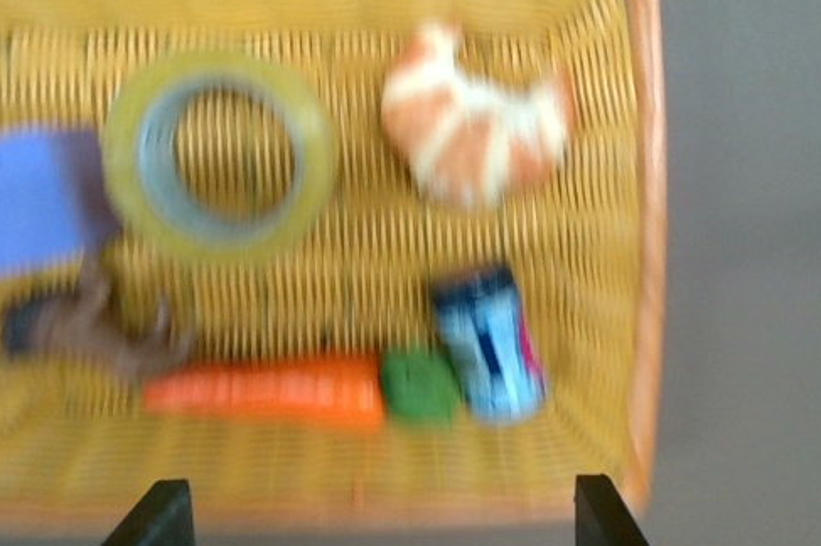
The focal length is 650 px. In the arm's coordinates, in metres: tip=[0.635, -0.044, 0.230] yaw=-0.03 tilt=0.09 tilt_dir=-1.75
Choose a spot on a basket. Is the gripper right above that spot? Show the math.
Basket: pixel (17, 31)
Spot straight below the gripper: (411, 273)
Offset right in the picture ≈ -0.204 m
Offset up in the picture ≈ 0.139 m
Picture right, in the arm's axes = (cos(yaw), sin(yaw)) = (cos(-0.03), sin(-0.03)) = (1.000, -0.030)
Picture up, in the arm's axes = (-sin(yaw), cos(yaw)) = (0.030, 1.000)
Move = offset right · picture right + offset up · picture up = -0.204 · (1.000, -0.030) + 0.139 · (0.030, 1.000) = (-0.200, 0.145) m
Goal = tip + move = (0.635, -0.044) + (-0.200, 0.145) = (0.435, 0.101) m
Length of the move = √((-0.200)² + 0.145²) = 0.247 m
Lined up (within 0.02 m)? 0.247 ≥ 0.02, so no
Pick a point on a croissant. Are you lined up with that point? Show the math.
Croissant: pixel (476, 140)
Spot straight below the gripper: (411, 273)
Offset right in the picture ≈ 0.036 m
Offset up in the picture ≈ 0.078 m
Picture right, in the arm's axes = (cos(yaw), sin(yaw)) = (cos(-0.03), sin(-0.03)) = (1.000, -0.030)
Picture up, in the arm's axes = (-sin(yaw), cos(yaw)) = (0.030, 1.000)
Move = offset right · picture right + offset up · picture up = 0.036 · (1.000, -0.030) + 0.078 · (0.030, 1.000) = (0.038, 0.077) m
Goal = tip + move = (0.635, -0.044) + (0.038, 0.077) = (0.673, 0.033) m
Length of the move = √(0.038² + 0.077²) = 0.086 m
Lined up (within 0.02 m)? 0.086 ≥ 0.02, so no
